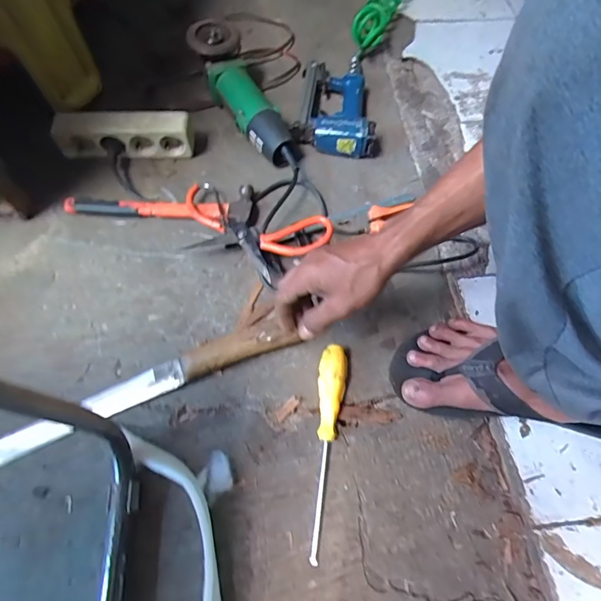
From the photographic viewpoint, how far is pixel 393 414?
0.488 metres

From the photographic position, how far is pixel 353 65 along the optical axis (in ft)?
2.491

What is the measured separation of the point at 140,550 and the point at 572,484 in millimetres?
449

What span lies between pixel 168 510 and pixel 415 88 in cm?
77.6

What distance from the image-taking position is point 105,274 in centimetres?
55.6

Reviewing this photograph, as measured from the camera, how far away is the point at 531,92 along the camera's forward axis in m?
0.184

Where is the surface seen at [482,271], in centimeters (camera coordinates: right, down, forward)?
(25.4, -4.1, 57.9)

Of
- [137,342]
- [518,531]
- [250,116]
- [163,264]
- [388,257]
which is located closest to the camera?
[388,257]

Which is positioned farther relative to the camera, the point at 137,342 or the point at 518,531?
the point at 137,342

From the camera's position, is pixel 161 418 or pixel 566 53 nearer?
pixel 566 53

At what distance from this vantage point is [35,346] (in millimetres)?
496

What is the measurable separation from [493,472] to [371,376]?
0.168 m

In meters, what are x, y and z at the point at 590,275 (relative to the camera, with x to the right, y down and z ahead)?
(0.165, -0.014, 0.237)

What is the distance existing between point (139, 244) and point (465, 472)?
50.3 centimetres

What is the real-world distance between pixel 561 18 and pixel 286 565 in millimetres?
464

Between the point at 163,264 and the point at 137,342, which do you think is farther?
the point at 163,264

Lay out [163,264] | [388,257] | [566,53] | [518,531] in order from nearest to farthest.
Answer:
[566,53] < [388,257] < [518,531] < [163,264]

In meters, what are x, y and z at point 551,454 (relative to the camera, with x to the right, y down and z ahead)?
(0.276, 0.170, 0.458)

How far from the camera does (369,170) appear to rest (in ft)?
2.181

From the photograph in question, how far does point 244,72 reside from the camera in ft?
2.199

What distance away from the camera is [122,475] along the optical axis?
412mm

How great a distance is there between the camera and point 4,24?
530 mm

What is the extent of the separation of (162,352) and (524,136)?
17.35 inches
